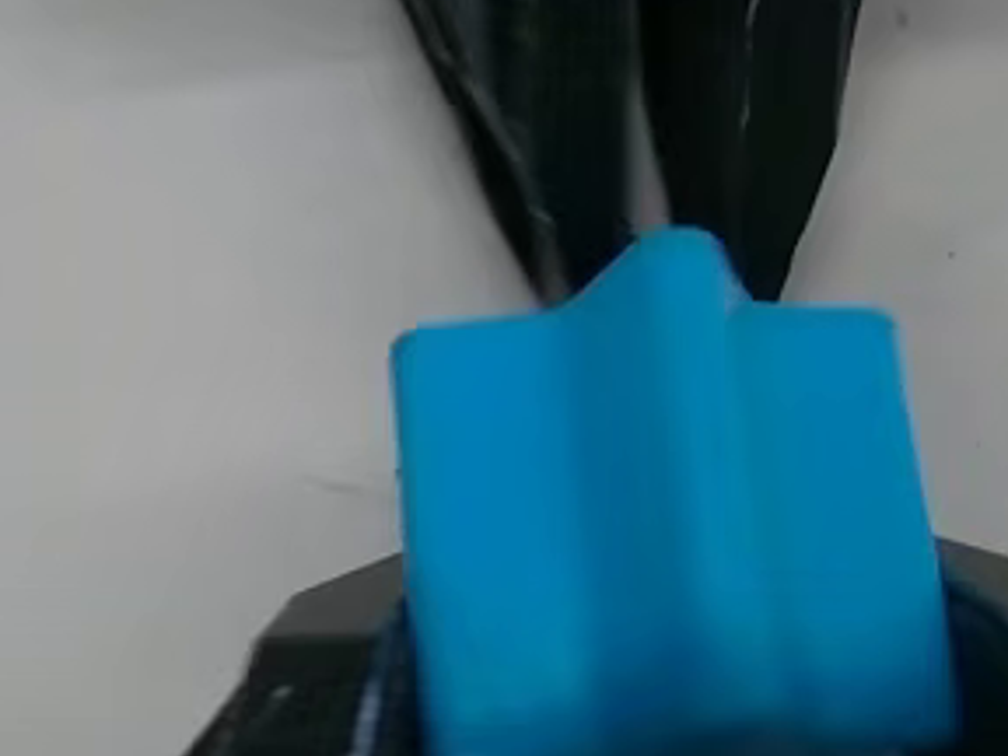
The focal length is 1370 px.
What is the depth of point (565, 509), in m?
0.081
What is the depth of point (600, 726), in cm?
7.6
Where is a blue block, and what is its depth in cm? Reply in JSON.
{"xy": [673, 568], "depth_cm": 7.5}
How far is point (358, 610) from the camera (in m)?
0.083
